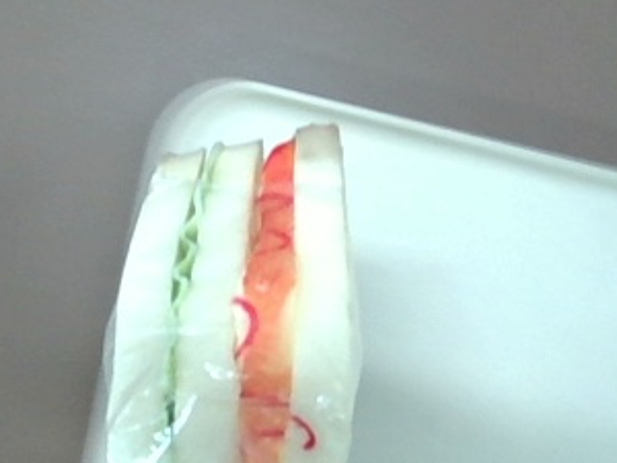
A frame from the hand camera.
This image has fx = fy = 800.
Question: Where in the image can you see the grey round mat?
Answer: No grey round mat in view

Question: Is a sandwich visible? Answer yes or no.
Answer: Yes

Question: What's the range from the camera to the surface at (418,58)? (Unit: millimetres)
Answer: ~340 mm

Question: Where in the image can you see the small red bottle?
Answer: No small red bottle visible

